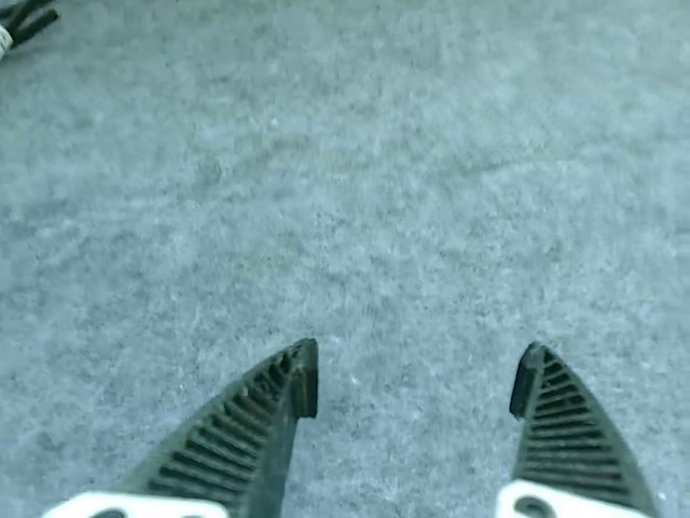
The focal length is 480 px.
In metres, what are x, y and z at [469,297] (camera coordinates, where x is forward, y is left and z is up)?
(0.180, -0.041, -0.014)

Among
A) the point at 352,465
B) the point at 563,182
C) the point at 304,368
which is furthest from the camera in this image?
the point at 563,182

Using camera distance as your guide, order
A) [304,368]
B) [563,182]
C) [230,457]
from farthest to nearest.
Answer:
[563,182] > [304,368] > [230,457]

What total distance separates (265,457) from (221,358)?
3.67 inches

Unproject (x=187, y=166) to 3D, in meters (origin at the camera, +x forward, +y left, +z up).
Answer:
(0.205, 0.072, 0.039)

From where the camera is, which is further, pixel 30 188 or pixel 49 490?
pixel 30 188

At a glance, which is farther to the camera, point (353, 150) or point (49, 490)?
point (353, 150)

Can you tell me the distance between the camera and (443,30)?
22.7cm

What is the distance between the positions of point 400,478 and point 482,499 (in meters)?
0.03

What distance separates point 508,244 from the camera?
18.7cm

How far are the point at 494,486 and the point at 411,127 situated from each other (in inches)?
5.52

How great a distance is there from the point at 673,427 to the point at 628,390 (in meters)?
0.02

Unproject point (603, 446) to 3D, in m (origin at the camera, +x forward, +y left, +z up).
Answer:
(0.088, -0.044, -0.034)

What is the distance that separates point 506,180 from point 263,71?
119mm

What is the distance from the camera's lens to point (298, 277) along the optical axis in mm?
184

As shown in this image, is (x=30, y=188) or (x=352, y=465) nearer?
(x=352, y=465)

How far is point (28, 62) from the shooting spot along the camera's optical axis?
23.0 cm

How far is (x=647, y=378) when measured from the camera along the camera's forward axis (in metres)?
0.17

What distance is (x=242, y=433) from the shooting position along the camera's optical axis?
90 mm

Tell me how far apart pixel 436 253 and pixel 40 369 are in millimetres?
151

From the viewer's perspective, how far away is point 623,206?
0.19m

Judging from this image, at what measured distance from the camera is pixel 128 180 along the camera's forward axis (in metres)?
0.20

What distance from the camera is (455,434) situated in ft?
0.53
